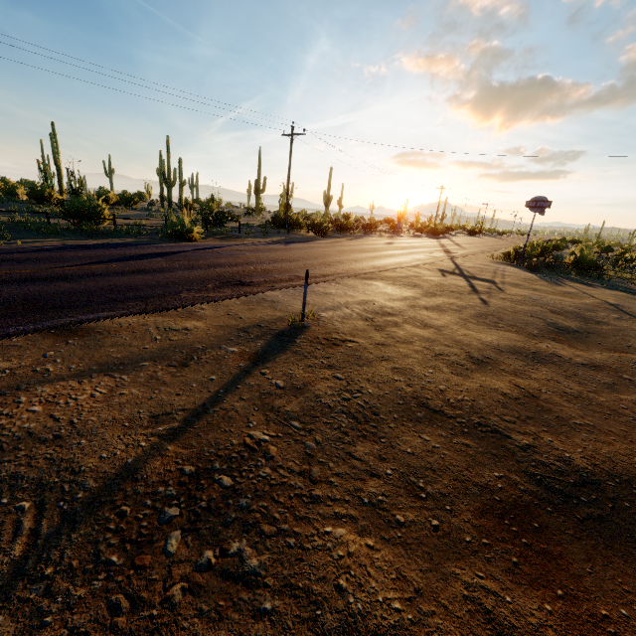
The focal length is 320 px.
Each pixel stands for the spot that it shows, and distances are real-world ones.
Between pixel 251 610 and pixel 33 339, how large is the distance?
4.95 m

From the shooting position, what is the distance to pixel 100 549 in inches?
85.8

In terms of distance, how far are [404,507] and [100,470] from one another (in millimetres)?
2650

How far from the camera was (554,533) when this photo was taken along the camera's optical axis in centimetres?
282

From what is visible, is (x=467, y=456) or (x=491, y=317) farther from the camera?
(x=491, y=317)

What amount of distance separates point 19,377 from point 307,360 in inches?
144

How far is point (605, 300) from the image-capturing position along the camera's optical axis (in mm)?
13172

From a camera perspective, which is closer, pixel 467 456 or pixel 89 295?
pixel 467 456

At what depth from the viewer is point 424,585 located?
2236mm

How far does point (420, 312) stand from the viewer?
333 inches

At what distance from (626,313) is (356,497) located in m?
14.1

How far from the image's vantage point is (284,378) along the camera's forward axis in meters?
4.54

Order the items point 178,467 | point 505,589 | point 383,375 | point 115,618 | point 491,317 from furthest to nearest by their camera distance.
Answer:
point 491,317, point 383,375, point 178,467, point 505,589, point 115,618

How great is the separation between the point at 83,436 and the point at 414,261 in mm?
16730

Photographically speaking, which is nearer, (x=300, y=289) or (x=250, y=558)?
(x=250, y=558)

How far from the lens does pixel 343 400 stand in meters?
4.15

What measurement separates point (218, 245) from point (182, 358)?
1195cm

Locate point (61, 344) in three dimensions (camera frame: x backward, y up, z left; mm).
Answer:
(-4676, -387, 3777)

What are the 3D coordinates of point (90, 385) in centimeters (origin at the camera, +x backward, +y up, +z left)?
(-379, -80, 271)

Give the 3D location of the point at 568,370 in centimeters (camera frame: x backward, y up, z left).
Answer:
(-636, -104, -502)

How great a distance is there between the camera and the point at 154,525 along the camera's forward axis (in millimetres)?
2377

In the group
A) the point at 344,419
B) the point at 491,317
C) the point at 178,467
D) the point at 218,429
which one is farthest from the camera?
the point at 491,317

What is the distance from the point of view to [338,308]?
7.89 metres
